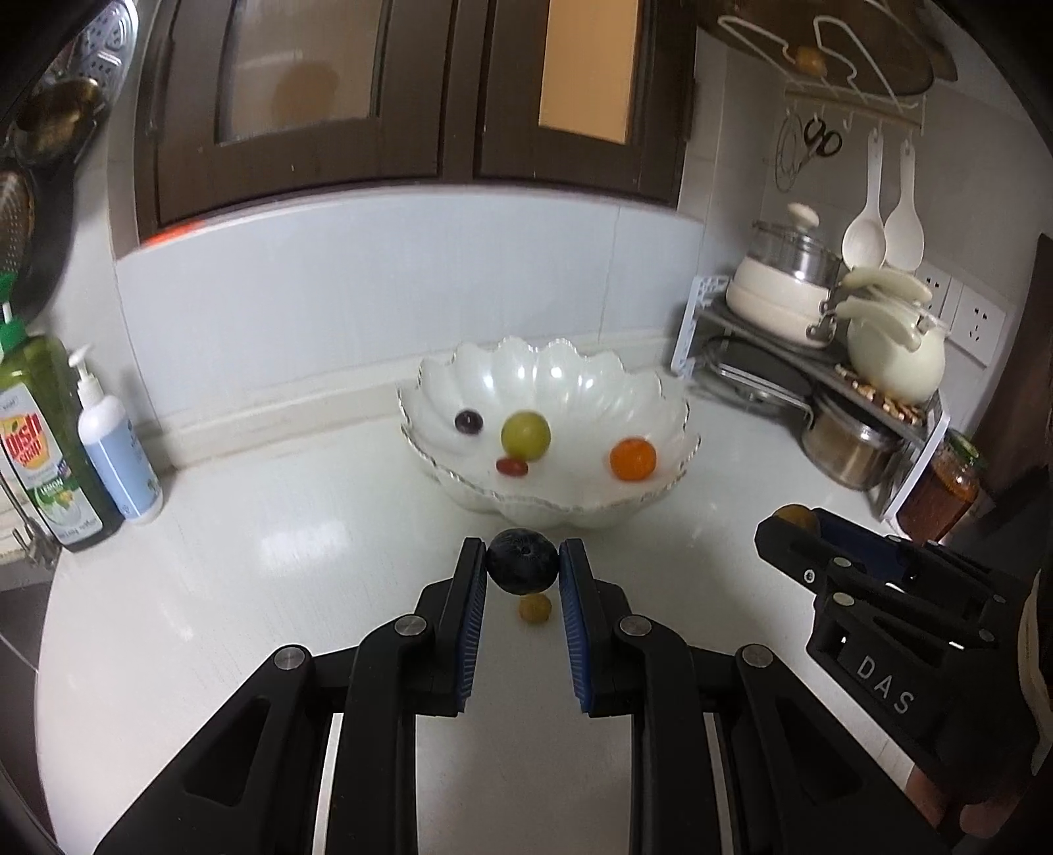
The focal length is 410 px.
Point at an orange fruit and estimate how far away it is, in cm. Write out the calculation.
Pixel: (634, 460)
Edge pixels: (609, 460), (657, 460)
Size in pixels = 657 - 609 = 48 px
Actual size ≈ 4.6 cm
Distance = focal length · actual size / size in pixels = 410 · 4.6 / 48 = 39.3 cm
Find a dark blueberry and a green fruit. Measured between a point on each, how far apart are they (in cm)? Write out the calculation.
Dark blueberry: at (522, 563), depth ≈ 11.3 cm
Green fruit: at (525, 435), depth ≈ 37.9 cm
Offset across the image ≈ 4.4 cm
Depth offset = 37.9 - 11.3 = 26.6 cm
Distance = √(offset across the image² + depth offset²) = √(4.4² + 26.6²) = 27.0 cm
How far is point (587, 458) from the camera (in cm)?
41.0
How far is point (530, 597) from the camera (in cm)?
26.5
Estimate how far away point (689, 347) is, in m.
0.561
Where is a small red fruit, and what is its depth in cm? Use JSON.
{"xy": [512, 466], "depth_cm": 37.3}
